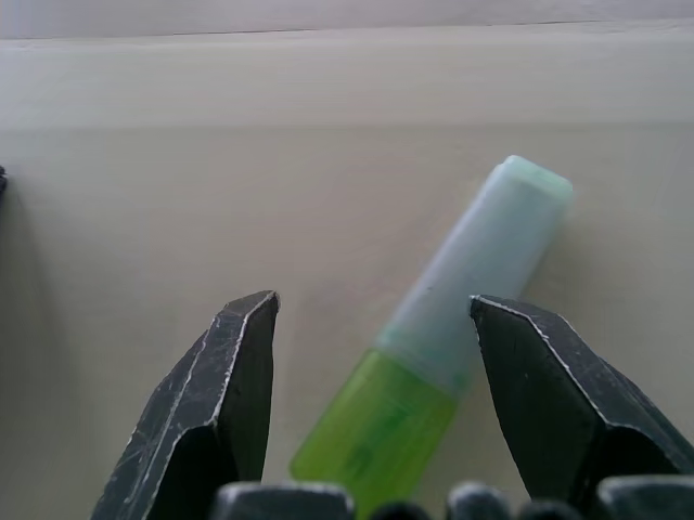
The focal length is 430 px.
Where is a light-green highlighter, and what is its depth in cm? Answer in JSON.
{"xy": [372, 443], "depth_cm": 9.6}
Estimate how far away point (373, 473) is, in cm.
9.5
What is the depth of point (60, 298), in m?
0.119
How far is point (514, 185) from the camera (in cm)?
11.6
